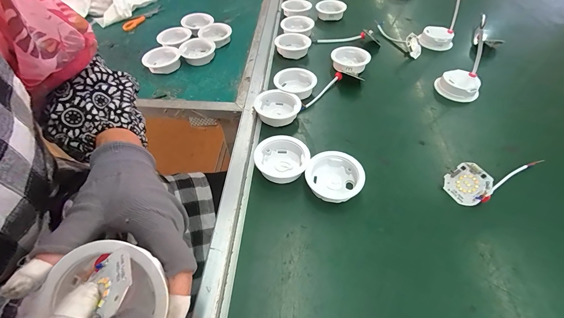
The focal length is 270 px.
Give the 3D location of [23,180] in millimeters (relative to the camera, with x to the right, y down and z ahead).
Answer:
(-200, 16, 206)

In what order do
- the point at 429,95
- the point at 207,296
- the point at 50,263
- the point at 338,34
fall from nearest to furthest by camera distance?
the point at 50,263
the point at 207,296
the point at 429,95
the point at 338,34

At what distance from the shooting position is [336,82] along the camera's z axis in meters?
0.494

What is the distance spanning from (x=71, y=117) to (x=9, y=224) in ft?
0.383

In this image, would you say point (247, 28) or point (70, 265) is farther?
point (247, 28)

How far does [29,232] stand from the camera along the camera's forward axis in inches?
8.64

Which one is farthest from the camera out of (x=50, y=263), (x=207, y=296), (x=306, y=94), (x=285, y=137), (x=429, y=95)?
(x=429, y=95)

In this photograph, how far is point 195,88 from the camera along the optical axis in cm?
50.1

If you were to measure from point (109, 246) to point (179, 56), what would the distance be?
0.475 m

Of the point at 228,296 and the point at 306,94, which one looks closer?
the point at 228,296

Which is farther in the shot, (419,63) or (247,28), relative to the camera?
(247,28)

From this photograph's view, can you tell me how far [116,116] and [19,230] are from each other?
12.4 cm

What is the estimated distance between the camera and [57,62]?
0.858ft

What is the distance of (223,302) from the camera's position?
10.36 inches

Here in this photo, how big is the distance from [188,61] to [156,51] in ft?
0.214

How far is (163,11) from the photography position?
28.15 inches

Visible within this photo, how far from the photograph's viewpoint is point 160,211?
196mm

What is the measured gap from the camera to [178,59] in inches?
21.38

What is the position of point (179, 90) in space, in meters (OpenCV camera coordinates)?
(-0.193, -0.130, 0.500)

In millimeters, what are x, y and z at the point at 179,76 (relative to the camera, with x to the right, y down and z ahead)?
(-204, -164, 529)

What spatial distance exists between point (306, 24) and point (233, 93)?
0.262 metres

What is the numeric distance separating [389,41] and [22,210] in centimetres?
67.0

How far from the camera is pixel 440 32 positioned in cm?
59.4
